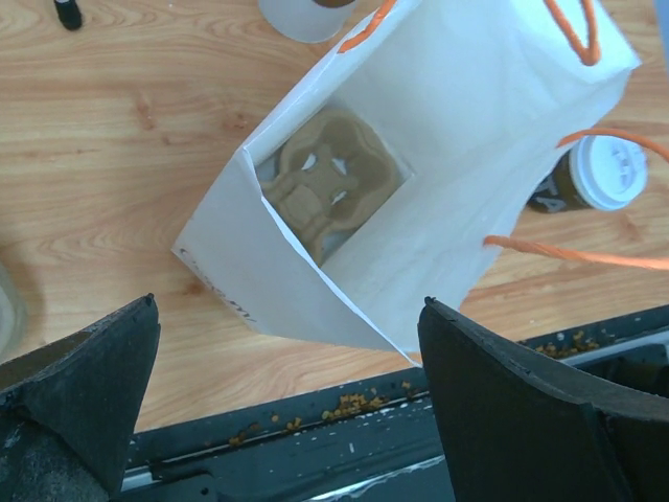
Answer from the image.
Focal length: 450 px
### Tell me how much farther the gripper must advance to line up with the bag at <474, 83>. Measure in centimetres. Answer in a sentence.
In the pointing direction, the distance still to close between the jaws and the bag at <474, 83> is 21.2 centimetres.

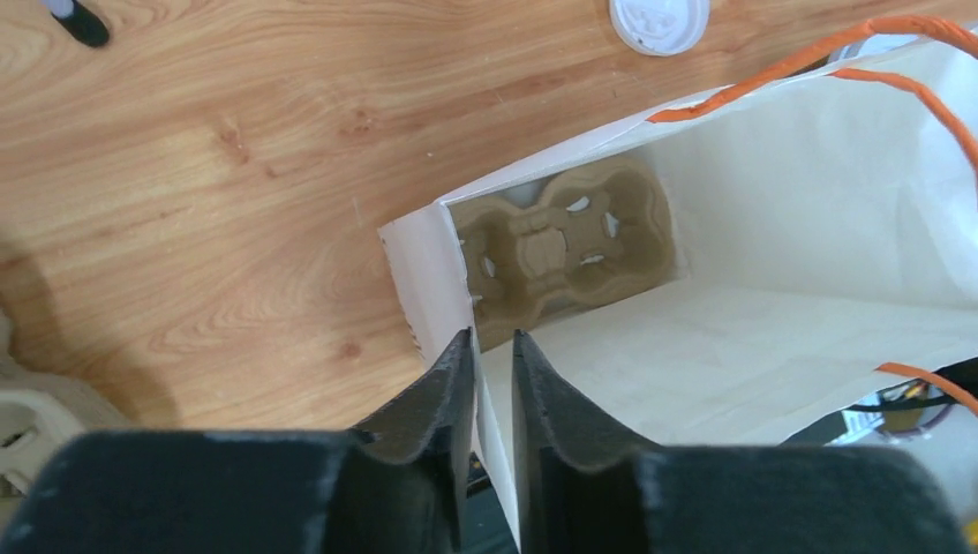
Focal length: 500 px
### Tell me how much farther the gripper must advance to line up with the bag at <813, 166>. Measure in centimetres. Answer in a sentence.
In the pointing direction, the distance still to close between the jaws and the bag at <813, 166> is 12.1 centimetres.

